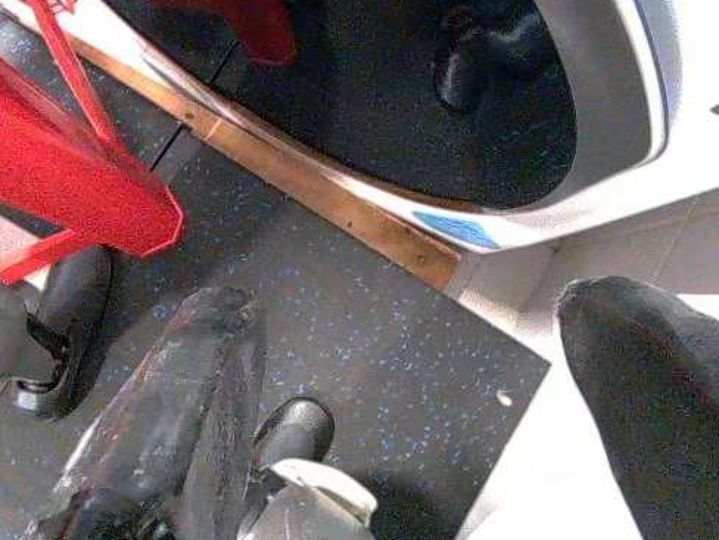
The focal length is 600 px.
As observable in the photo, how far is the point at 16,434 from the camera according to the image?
0.62 m

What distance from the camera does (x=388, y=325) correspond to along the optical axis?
26.02 inches

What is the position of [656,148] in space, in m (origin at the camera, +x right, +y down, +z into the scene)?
(0.128, -0.053, 0.264)

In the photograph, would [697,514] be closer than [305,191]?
Yes

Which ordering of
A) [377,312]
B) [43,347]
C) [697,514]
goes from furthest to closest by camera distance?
[377,312]
[43,347]
[697,514]

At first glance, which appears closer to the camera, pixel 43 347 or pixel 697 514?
pixel 697 514

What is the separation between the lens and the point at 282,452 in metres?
0.59

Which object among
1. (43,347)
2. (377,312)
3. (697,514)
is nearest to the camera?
(697,514)

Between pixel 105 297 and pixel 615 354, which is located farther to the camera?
pixel 105 297

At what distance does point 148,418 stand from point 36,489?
683mm

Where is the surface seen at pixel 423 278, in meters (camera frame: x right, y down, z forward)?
(0.077, 0.010, 0.731)

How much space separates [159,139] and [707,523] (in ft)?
2.21

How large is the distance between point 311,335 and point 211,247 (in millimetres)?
148

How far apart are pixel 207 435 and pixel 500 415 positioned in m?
0.64

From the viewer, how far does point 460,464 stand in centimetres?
65.6

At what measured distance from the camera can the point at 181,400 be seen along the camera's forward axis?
0.207 ft

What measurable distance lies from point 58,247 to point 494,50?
1.493 ft

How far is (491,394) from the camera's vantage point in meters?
0.67

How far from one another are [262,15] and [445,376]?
1.375 feet

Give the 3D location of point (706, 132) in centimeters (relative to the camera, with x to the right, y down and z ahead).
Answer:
(16.0, -6.4, 28.4)

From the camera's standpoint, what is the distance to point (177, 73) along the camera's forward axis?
26.28 inches

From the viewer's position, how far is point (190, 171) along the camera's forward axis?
26.02 inches

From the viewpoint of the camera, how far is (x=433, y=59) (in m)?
0.62
